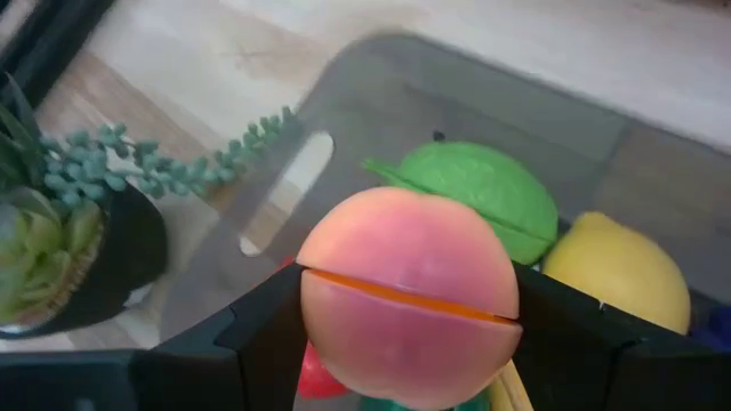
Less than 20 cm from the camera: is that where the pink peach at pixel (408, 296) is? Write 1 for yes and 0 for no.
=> 1
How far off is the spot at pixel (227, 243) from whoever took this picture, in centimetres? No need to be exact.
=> 23 cm
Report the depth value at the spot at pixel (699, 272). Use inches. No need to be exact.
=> 6 in
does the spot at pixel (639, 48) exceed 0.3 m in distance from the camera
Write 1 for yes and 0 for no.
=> 0
